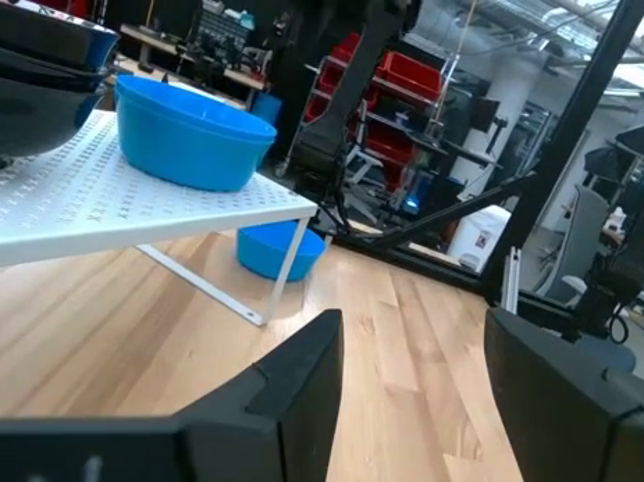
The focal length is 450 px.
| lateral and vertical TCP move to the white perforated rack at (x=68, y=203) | Left by 171 millimeters, up by 1 millimeter. |
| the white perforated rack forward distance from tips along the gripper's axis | 131 millimeters. |
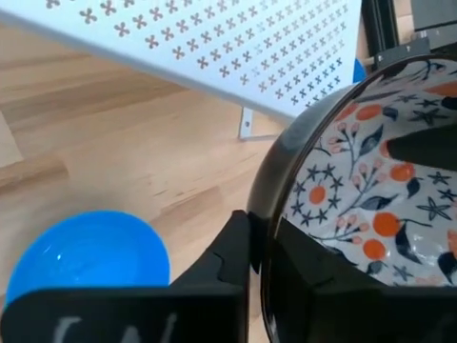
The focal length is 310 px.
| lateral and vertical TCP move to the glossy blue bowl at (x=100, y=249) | Left by 129 millimeters, down by 103 millimeters. |
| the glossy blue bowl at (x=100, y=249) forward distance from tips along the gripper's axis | 142 millimeters. |
